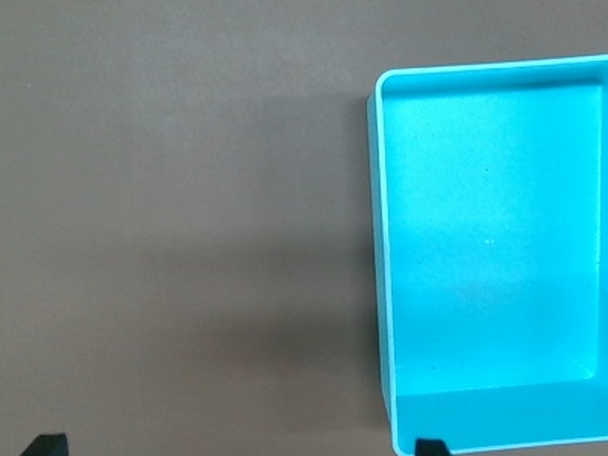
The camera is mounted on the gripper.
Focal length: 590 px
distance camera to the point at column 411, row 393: 59.2 cm
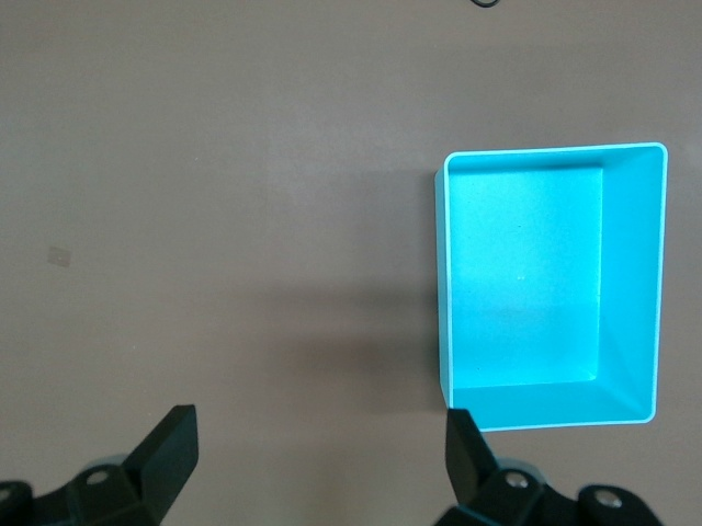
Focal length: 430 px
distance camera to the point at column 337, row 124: 54.3 cm
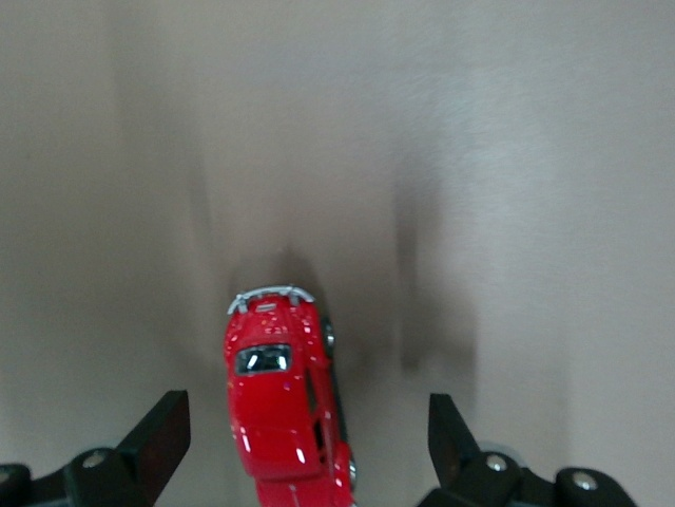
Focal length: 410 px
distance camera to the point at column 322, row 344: 16.0 cm
